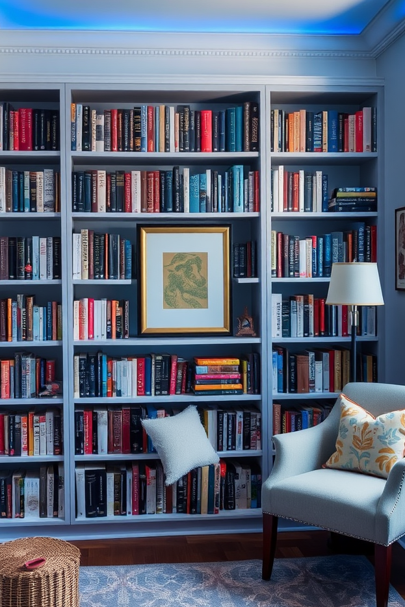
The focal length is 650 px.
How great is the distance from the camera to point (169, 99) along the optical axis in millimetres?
3779

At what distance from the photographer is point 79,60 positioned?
12.1 ft

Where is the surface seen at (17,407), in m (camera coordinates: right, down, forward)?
(-1.08, 0.60, 3.80)

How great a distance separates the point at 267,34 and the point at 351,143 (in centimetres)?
79

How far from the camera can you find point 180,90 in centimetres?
356

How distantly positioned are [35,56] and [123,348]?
176cm

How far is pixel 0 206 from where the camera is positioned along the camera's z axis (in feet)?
11.5

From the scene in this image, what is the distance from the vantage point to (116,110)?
3570mm

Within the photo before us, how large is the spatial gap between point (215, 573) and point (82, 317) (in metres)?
1.47

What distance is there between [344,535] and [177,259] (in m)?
1.66

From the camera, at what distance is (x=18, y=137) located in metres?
3.50

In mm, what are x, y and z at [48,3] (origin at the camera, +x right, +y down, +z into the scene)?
(-777, -1515, 3256)

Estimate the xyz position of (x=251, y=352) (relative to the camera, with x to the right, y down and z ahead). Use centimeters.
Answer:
(29, 29, 386)

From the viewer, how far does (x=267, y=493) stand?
3.04 metres

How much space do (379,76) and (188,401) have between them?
2170mm

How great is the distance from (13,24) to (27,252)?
1.25 meters

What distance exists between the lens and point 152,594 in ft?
9.77

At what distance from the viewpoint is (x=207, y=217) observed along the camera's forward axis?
361 centimetres
